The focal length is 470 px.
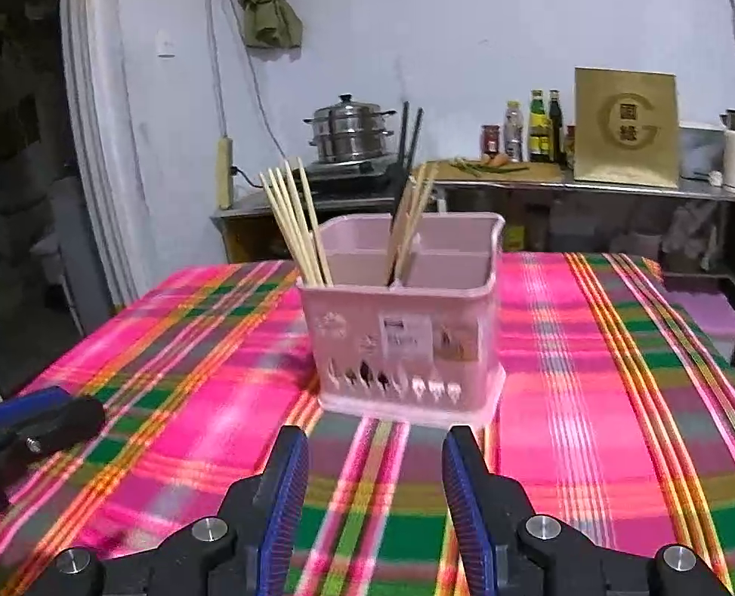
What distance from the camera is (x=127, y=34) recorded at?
1.044 metres

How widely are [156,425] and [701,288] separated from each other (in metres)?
1.632

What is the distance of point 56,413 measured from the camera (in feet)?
0.483

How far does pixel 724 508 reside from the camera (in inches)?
8.09

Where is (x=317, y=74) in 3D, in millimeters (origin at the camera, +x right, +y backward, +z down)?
(-194, -1657, -872)

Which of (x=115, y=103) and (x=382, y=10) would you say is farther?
(x=382, y=10)

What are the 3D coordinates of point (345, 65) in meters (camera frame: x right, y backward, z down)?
(-0.084, -1.615, -0.888)

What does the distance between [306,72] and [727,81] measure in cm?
159.9

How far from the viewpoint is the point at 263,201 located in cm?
149.4

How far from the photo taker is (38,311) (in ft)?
8.736

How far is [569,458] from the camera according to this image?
0.931ft

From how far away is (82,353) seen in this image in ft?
1.757

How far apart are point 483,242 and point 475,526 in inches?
12.17

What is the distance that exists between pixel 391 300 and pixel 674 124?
110.3 centimetres

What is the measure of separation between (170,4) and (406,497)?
1.515 meters

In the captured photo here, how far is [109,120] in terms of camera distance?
3.616 ft

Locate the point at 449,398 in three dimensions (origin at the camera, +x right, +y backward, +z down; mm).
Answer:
(60, -333, 74)

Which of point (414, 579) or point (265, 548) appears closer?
point (265, 548)

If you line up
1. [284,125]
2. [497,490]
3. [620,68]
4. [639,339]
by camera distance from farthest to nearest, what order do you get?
1. [284,125]
2. [620,68]
3. [639,339]
4. [497,490]

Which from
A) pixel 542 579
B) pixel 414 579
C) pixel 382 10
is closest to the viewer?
pixel 542 579

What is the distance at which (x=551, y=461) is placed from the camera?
0.285m

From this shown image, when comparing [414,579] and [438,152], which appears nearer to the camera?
[414,579]

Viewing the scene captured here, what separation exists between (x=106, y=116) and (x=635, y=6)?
1726 millimetres
